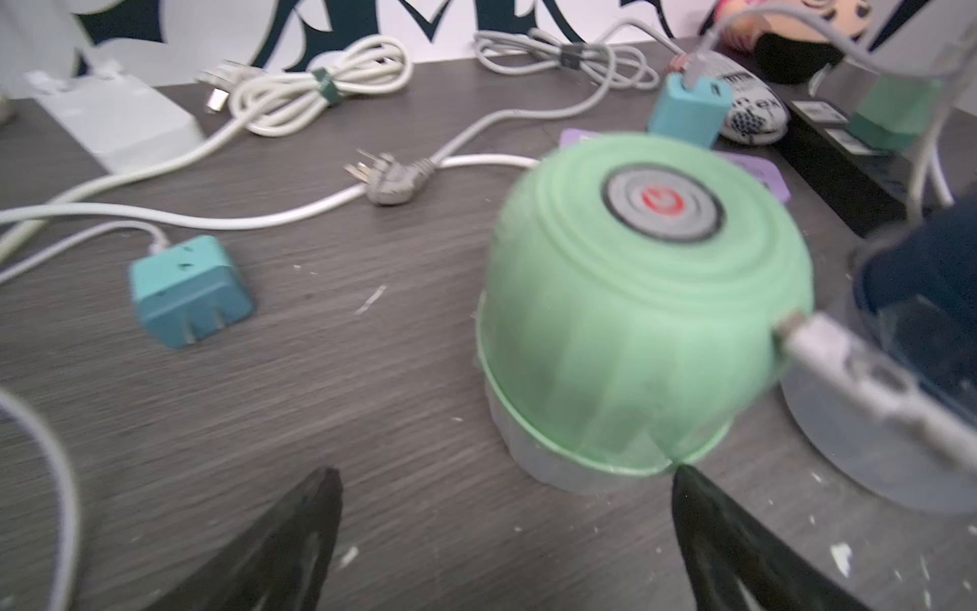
For an observer way out past the grey round button seen at (x=656, y=200) and the teal block seen at (x=690, y=113), facing the camera, which would be the foreground object, the teal block seen at (x=690, y=113) or the grey round button seen at (x=656, y=200)?
the teal block
To stretch a string straight from the camera to one object, which needs the shorter string, the grey round button seen at (x=656, y=200) or the teal block seen at (x=690, y=113)?
the grey round button
Is the gripper's right side, from the camera's view, the side facing the teal block seen at (x=690, y=113)?
yes
